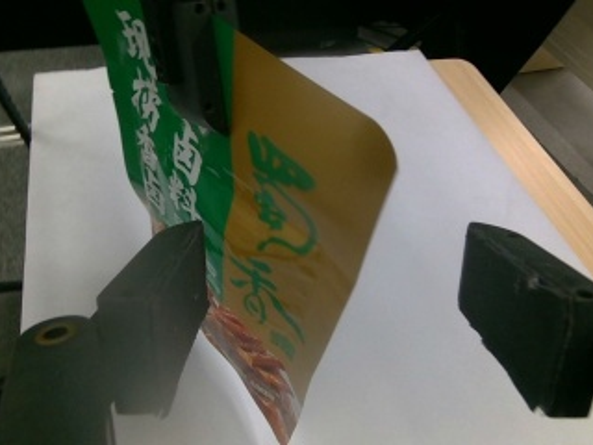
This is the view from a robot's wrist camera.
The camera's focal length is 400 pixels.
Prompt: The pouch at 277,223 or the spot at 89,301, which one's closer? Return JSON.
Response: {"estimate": "pouch at 277,223"}

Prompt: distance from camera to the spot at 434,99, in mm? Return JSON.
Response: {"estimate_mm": 524}

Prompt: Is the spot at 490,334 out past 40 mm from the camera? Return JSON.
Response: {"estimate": true}

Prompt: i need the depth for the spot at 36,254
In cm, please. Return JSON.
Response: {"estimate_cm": 33.3}

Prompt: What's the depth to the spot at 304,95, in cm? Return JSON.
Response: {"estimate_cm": 10.1}

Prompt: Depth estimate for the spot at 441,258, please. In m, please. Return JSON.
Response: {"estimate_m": 0.380}

